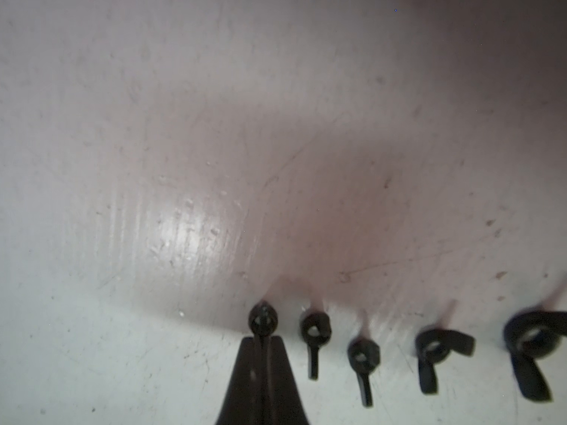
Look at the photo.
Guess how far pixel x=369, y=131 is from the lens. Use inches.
3.3 in

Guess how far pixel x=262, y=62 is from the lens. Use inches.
3.0 in

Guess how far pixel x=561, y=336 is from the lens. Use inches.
4.1 in

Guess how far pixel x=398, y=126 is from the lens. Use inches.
3.3 in

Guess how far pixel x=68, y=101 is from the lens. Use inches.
3.0 in

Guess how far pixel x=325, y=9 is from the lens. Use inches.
2.9 in

